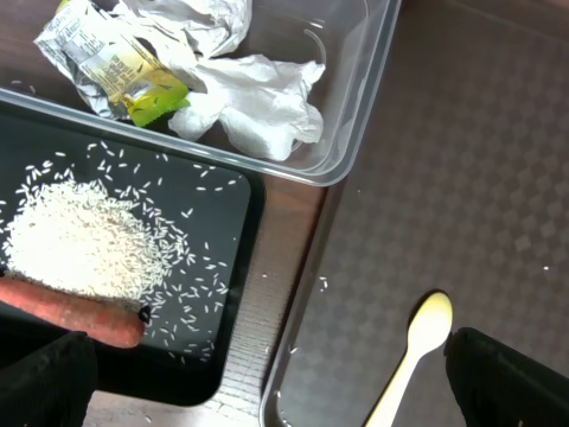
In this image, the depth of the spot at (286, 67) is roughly 10.0 inches.
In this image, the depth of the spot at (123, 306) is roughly 11.9 inches.
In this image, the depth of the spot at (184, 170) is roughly 11.8 inches.
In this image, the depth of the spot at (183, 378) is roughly 12.3 inches.
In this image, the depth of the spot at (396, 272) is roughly 12.8 inches.
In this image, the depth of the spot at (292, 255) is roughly 12.5 inches.
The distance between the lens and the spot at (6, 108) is 11.0 inches.
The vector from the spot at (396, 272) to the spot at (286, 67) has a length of 7.3 inches.
